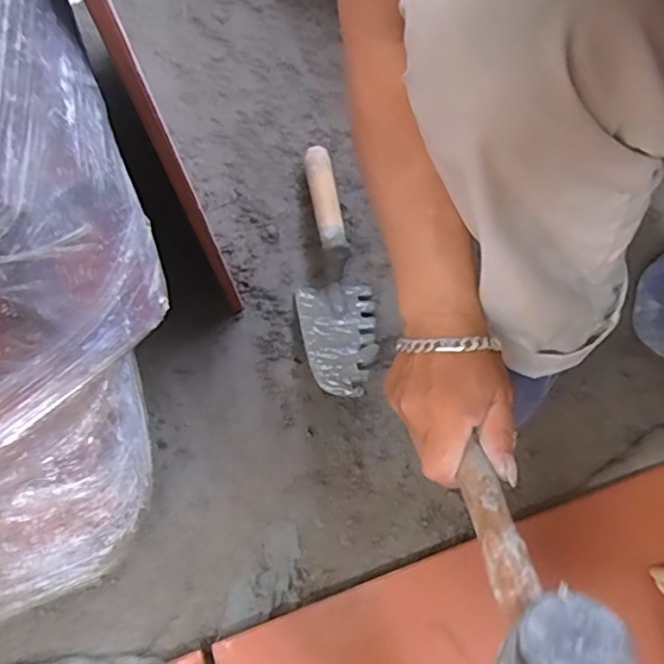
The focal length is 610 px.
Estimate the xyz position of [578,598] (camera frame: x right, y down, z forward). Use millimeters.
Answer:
(113, 123, 279)

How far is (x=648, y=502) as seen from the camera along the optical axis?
513 mm

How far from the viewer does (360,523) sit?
0.510 metres

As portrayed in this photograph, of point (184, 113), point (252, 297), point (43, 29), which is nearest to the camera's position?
point (43, 29)

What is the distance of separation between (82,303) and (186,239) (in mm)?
747

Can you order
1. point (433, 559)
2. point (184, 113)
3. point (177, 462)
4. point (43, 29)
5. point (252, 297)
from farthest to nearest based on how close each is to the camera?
point (184, 113) > point (252, 297) > point (177, 462) > point (433, 559) > point (43, 29)

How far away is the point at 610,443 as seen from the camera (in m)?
0.557

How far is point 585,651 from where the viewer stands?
10.36 inches

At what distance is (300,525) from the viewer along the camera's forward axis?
1.677 ft

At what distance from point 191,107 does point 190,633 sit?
2.128 feet

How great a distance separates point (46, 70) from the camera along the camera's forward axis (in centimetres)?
30.0

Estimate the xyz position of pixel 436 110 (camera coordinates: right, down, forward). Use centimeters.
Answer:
(4.5, -9.6, 26.4)

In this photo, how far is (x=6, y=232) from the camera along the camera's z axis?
0.223 meters

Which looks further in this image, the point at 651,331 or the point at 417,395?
the point at 651,331

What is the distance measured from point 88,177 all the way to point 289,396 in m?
0.310

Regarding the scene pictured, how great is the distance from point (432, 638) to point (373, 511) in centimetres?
10.6

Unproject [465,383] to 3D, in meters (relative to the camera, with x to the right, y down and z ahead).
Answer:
(0.087, 0.034, 0.398)

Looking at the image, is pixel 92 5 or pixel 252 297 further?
pixel 252 297

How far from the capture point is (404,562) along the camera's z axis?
492 mm

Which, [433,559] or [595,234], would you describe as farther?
[433,559]

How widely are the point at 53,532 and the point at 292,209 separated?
424 millimetres

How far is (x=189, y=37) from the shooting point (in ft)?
2.897

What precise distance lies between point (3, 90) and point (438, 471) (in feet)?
1.037
